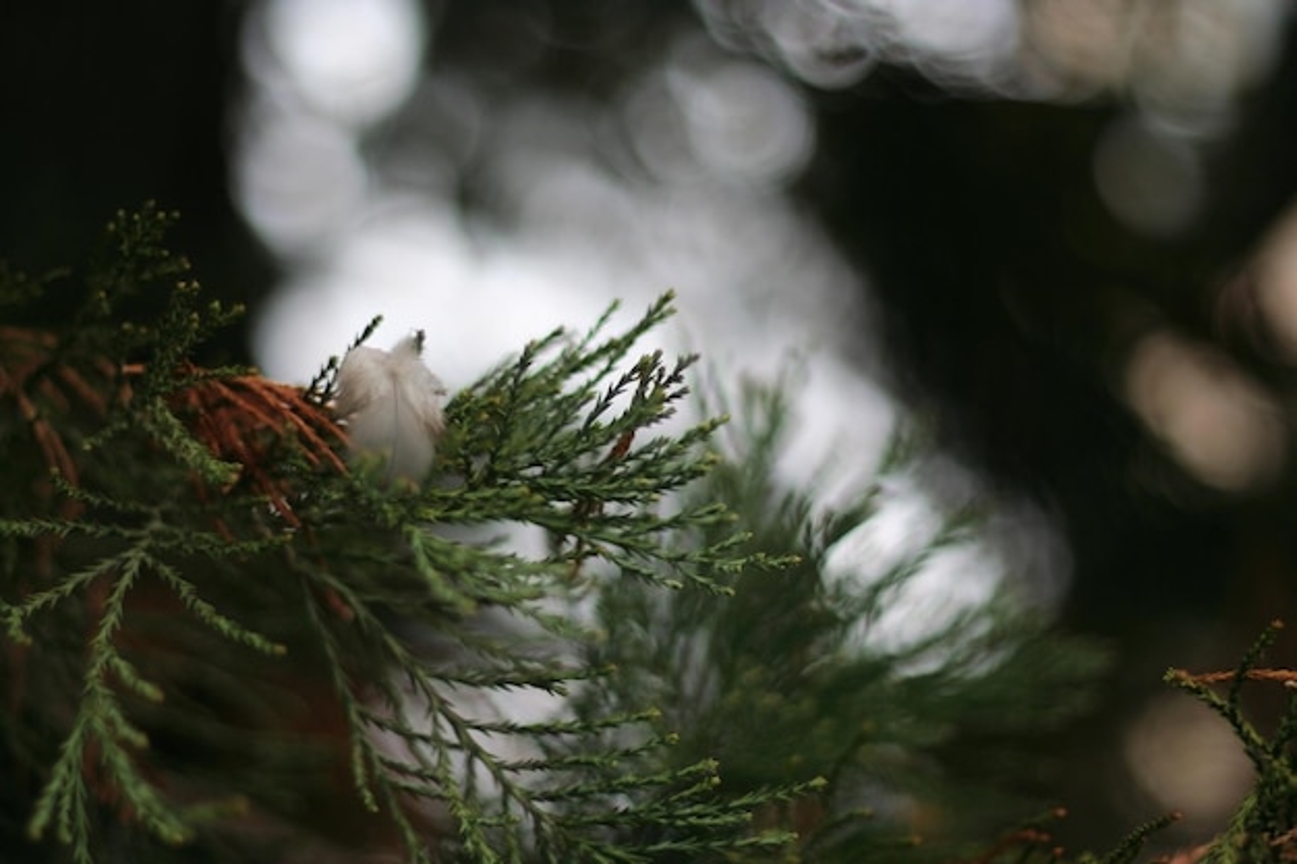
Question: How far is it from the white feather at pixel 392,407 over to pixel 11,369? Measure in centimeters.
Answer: ~15.6 centimetres.

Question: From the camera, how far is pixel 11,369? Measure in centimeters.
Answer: ~58.3 centimetres.

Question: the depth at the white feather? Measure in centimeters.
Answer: ~49.1 centimetres.

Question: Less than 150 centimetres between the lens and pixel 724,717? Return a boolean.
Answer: True

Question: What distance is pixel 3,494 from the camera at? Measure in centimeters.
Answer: ~56.6 centimetres.

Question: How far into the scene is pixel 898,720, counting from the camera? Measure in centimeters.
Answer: ~64.1 centimetres.

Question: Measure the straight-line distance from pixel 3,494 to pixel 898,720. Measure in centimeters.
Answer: ~28.8 centimetres.

